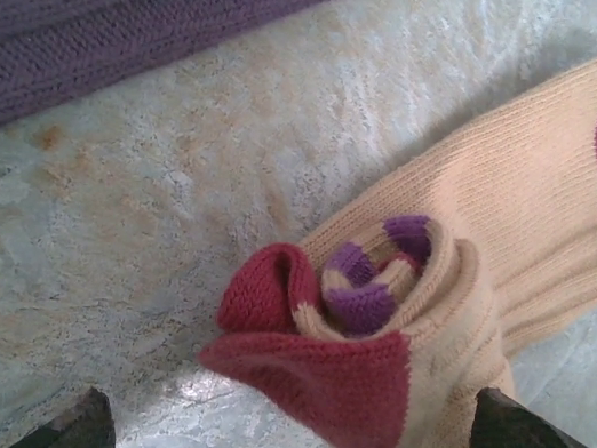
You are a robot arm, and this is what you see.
I can touch the sock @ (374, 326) with my fingertips by moving 1.7 cm right, 1.7 cm up and 1.0 cm forward.
